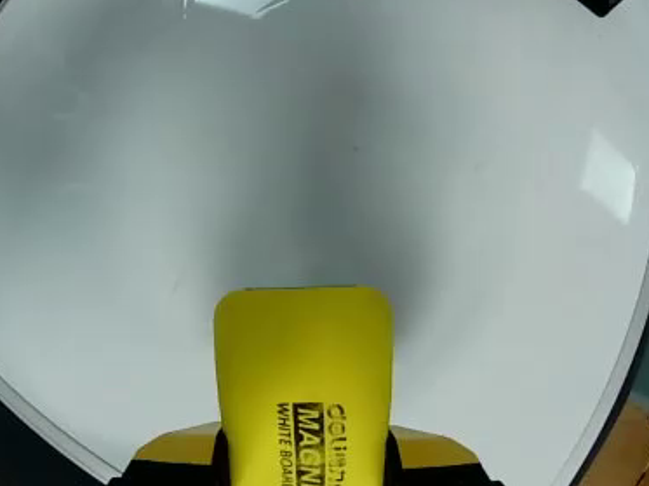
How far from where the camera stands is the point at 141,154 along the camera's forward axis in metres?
0.17

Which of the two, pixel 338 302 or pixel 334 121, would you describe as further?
pixel 334 121

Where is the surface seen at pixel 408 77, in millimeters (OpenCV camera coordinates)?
(46, -90, 182)

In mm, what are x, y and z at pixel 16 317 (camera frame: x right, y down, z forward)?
(-189, 42, 163)

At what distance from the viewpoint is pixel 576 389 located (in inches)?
6.70

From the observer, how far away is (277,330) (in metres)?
0.09

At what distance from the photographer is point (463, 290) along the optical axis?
17.3 cm

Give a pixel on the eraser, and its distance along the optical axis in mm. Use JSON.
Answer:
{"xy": [307, 429], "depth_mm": 86}

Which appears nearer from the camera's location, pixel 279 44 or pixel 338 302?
pixel 338 302

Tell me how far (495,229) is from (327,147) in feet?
0.31

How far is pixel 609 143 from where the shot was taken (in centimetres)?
18.4

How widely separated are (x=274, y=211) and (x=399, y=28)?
13.0 cm

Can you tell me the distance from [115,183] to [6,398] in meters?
0.17

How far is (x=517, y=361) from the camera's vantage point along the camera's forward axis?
0.17 m

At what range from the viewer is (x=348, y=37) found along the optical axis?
183 millimetres

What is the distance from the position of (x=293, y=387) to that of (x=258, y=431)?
0.051 feet

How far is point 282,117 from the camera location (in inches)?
7.00
